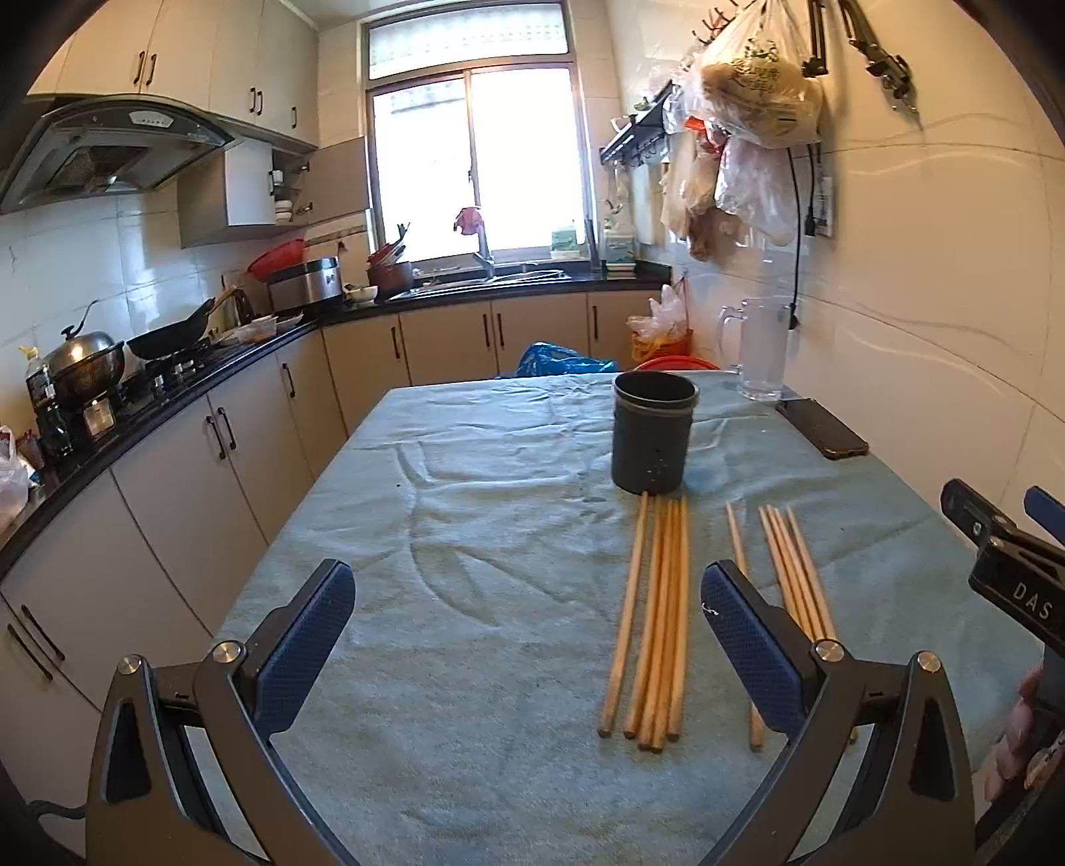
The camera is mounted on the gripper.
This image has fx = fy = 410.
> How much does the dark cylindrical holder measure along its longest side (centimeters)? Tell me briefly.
12.3 cm, roughly.
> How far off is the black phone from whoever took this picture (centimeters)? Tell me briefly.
Maybe 45.8 cm.
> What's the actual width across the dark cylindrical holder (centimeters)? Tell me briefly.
7.2 cm, roughly.
